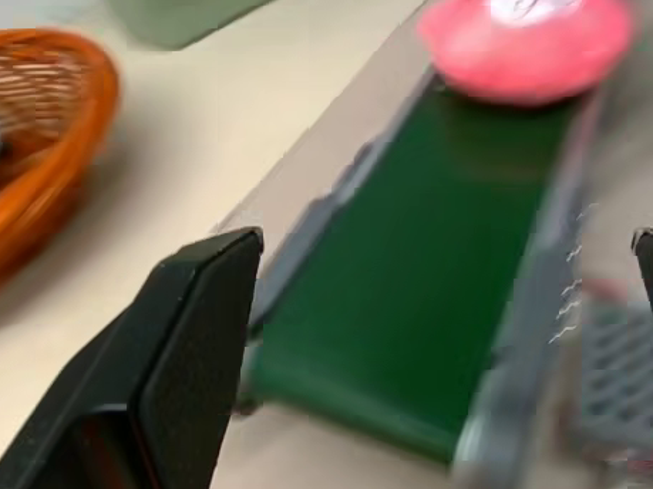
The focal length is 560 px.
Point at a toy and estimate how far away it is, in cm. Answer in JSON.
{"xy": [528, 29], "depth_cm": 25.7}
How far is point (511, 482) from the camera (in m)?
0.153
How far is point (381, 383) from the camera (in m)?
0.178
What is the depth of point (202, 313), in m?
0.072
